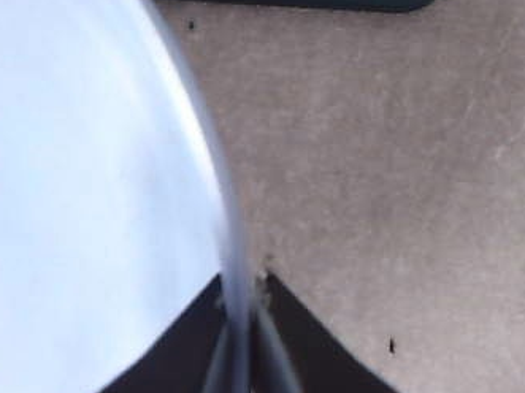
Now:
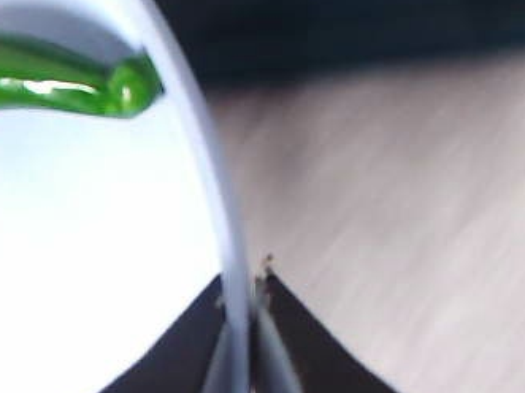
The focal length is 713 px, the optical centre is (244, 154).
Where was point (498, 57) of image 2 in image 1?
[368, 9]
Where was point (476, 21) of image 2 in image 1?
out of view
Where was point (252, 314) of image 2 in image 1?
on the gripper
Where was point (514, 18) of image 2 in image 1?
out of view
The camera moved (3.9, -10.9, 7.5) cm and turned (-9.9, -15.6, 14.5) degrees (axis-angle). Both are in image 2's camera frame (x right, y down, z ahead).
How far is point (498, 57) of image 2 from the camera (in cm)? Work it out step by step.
Same point in image 1: (368, 9)
Lens distortion: small
Corrected for the turn = (368, 9) rotated by (9.9, 15.6, -14.5) degrees = (531, -202)
Parallax in y = -202 - 57 = -259 px
Pixels from centre = -202 - 154 = -356 px
Depth = (focal length · move down - pixels from centre · move ahead) / parallax = (713 · (-10.9) - (-356) · 7.5) / (-259) = (-7771.7 - (-2670)) / (-259) = -5101.7 / (-259) = 19.7 cm
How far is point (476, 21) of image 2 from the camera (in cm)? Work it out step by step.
Same point in image 1: out of view, so can't triangulate
Depth ≈ 19.6 cm
